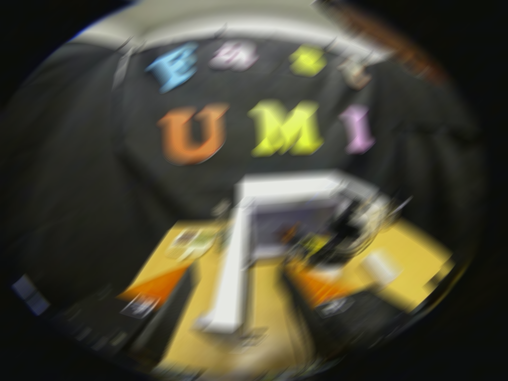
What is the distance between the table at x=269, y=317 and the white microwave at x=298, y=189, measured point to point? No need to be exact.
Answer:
My estimate is 0.41 meters.
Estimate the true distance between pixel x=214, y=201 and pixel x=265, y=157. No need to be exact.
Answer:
~0.36 meters
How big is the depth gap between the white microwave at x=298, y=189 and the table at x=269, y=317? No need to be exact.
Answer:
Around 0.21 meters deeper.
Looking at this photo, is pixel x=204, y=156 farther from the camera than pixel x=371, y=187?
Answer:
No.
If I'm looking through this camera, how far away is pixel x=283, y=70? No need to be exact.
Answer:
About 0.74 meters.
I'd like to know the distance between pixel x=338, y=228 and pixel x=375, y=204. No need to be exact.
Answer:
About 0.36 meters apart.
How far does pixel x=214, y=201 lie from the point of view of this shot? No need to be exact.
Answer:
Close to 0.82 meters.
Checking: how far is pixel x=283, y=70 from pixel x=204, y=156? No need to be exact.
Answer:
Close to 0.74 meters.
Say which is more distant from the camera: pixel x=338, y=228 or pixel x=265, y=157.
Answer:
I'd go with pixel x=265, y=157.
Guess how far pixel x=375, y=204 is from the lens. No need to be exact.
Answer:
Roughly 0.53 meters.
